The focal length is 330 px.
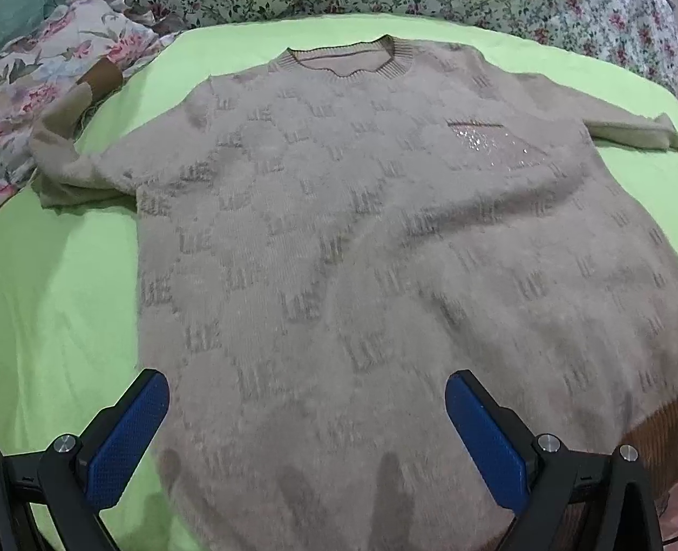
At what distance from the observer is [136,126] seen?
0.344 meters

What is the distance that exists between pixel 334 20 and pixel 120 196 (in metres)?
0.466

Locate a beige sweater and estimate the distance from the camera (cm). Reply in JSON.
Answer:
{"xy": [367, 248], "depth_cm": 21.6}

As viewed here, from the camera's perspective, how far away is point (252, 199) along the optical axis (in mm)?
254

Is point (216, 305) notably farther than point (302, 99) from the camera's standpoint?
No

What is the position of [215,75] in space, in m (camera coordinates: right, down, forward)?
(-0.160, -0.269, 0.366)

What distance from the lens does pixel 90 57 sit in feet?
1.092

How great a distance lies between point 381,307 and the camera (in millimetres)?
200

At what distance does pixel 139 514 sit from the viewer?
14.4 centimetres

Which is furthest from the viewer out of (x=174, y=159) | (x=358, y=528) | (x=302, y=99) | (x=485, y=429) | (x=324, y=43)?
(x=324, y=43)

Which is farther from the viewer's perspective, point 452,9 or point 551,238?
point 452,9

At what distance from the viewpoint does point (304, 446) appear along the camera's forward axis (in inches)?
6.61

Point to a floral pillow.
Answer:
(17, 96)

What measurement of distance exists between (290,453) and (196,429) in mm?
56

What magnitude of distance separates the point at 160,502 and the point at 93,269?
0.647ft

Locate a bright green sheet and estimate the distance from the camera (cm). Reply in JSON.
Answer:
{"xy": [33, 302], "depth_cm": 20.6}

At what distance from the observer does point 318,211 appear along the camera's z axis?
0.777 feet

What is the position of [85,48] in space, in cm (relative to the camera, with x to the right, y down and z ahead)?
(-39.5, -37.0, 32.1)

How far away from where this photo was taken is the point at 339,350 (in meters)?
0.191

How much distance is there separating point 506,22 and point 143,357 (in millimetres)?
761
